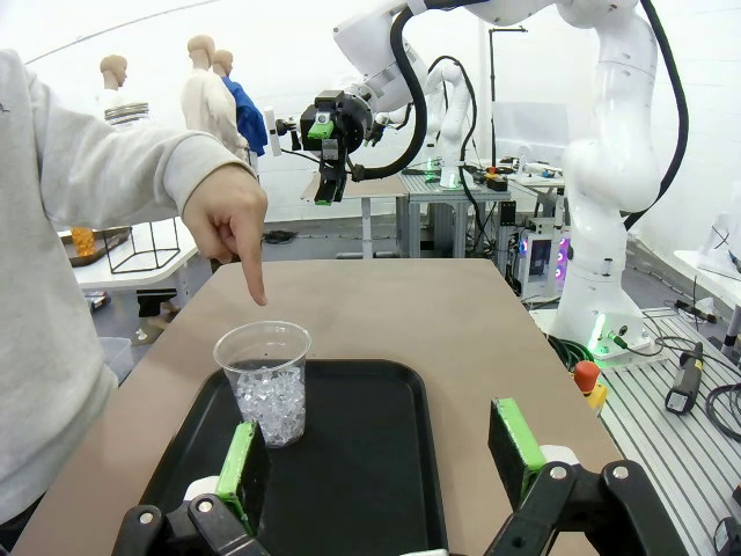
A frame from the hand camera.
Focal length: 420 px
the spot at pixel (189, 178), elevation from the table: 262 millimeters
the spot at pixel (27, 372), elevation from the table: 83 millimeters
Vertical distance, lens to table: 312 millimeters
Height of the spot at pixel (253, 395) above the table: 76 millimeters
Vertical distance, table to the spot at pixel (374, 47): 410 millimeters
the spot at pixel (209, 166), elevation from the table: 270 millimeters
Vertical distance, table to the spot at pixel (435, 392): 0 millimeters
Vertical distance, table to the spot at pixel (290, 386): 77 millimeters
